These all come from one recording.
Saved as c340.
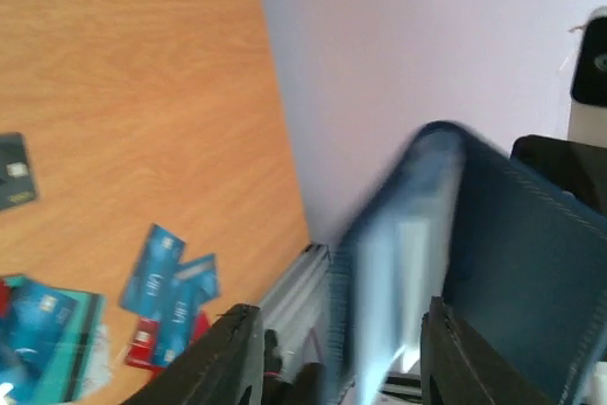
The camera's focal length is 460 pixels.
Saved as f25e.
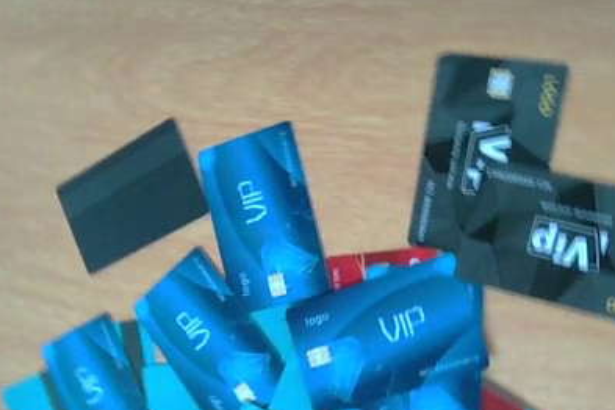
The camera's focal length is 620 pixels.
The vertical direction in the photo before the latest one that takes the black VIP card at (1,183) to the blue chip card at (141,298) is down.
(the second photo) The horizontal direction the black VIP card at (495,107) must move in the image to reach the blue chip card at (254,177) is left.
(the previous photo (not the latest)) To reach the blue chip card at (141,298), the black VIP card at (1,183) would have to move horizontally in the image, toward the right.
